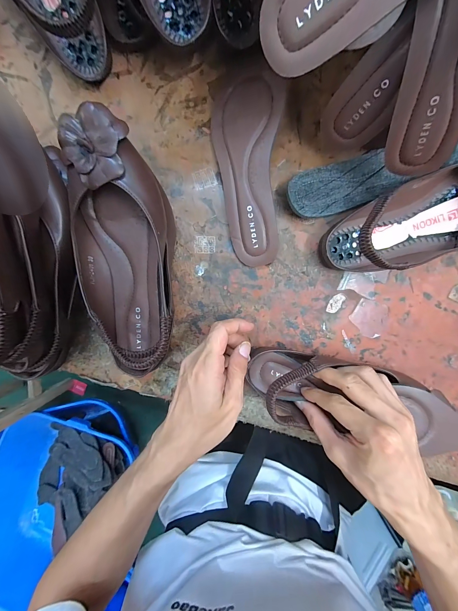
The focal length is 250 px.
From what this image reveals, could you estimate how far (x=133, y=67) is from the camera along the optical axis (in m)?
0.284

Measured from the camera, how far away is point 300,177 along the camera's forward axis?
0.905 feet

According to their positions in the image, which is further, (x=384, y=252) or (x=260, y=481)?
(x=260, y=481)

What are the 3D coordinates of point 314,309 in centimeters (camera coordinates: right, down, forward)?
(10.7, 0.5, 30.8)

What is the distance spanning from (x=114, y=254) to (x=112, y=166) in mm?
85

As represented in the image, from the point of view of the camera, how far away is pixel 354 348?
0.312 meters

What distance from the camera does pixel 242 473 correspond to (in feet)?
1.132

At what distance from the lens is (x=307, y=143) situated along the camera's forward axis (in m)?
0.289

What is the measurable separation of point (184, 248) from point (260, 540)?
370 millimetres

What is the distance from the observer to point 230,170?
0.916ft

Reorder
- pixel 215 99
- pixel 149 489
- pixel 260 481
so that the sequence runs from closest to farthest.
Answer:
pixel 149 489
pixel 215 99
pixel 260 481

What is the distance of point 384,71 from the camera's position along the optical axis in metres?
0.196

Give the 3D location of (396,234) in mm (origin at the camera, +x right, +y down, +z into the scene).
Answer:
(199, -84, 292)

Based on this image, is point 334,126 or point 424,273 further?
point 424,273

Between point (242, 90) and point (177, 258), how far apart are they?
0.197 metres

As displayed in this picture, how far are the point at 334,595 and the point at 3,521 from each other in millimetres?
1356

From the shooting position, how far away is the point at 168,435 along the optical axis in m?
0.241

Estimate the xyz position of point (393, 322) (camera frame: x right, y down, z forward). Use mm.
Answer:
(207, 21, 309)

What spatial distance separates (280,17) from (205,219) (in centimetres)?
17.4

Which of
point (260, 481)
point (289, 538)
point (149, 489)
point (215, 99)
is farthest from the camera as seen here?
point (260, 481)

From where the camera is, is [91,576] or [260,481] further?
[260,481]

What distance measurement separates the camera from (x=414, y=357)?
314mm

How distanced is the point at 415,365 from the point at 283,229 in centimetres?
24.2
